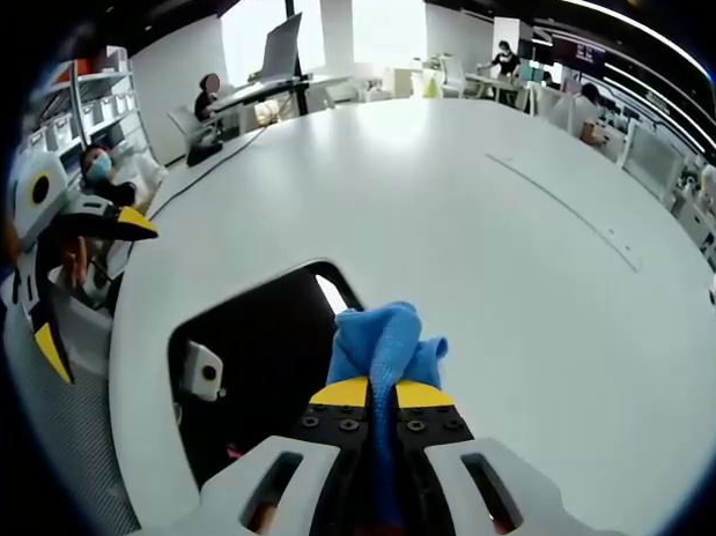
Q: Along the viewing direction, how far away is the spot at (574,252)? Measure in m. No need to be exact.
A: ~0.18 m
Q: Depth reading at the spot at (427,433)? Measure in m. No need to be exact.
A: ~0.06 m
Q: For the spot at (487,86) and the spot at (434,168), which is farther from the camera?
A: the spot at (487,86)
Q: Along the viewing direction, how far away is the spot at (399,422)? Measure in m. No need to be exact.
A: ~0.07 m
